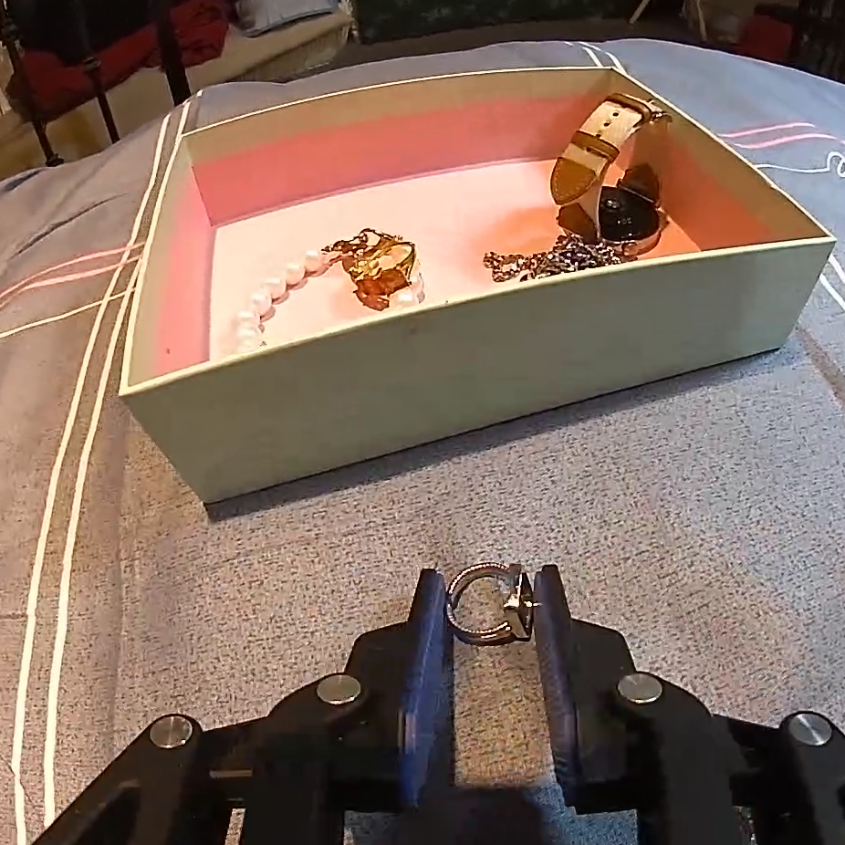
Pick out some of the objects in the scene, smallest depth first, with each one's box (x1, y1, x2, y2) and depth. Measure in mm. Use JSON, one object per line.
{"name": "pearl bracelet", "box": [235, 249, 424, 354], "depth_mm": 170}
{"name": "gold jewelry", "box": [325, 228, 419, 311], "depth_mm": 184}
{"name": "silver chain", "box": [484, 233, 635, 283], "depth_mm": 187}
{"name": "wristwatch", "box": [549, 94, 667, 245], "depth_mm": 208}

